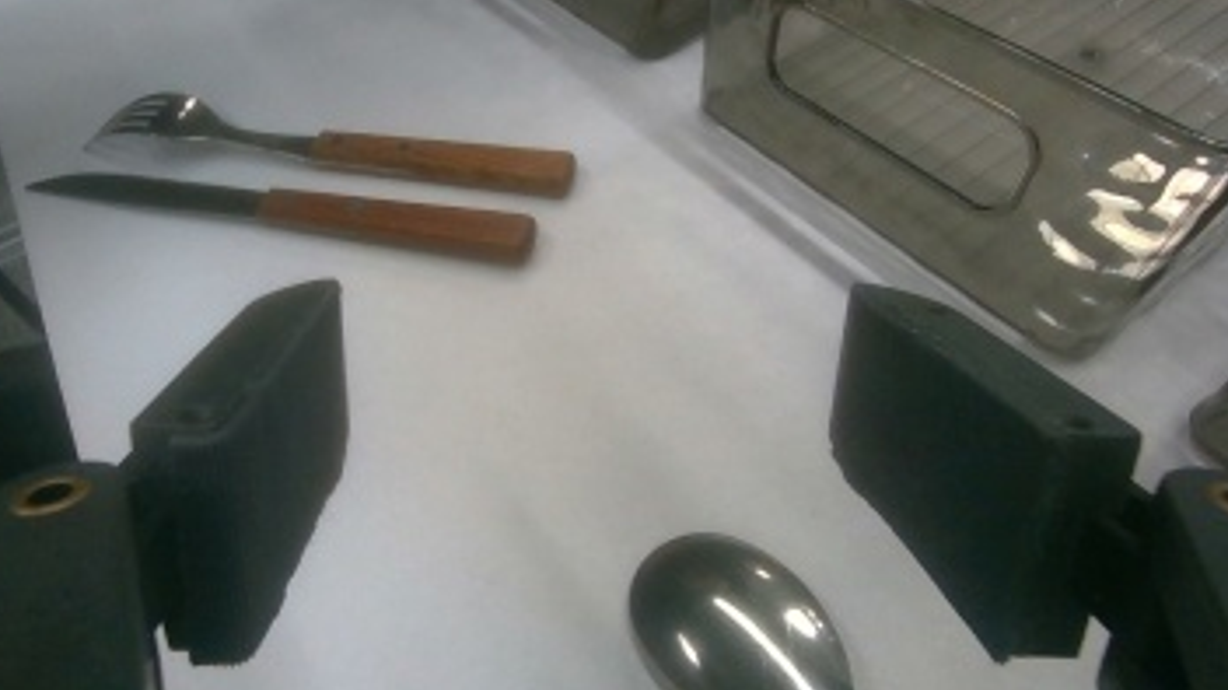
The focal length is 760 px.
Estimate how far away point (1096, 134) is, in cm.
16.5
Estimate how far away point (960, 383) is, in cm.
7.6
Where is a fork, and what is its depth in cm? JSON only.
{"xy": [169, 113], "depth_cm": 29.5}
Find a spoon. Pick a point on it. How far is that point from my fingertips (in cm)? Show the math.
Where the fingertips would meet: at (580, 321), depth ≈ 11.2 cm
Spoon: at (736, 635), depth ≈ 16.9 cm
Forward = object depth - fingertip depth = 16.9 - 11.2 = 5.7 cm
Right of the fingertips ≈ 3.9 cm
Down from the fingertips ≈ 7.3 cm
Distance = sqrt(forward^2 + right^2 + down^2) = sqrt(5.7^2 + 3.9^2 + 7.3^2) = 10.0 cm
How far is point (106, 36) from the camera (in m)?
0.362
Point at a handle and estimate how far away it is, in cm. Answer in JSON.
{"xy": [474, 162], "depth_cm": 26.6}
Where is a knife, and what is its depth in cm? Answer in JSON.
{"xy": [481, 232], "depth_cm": 24.2}
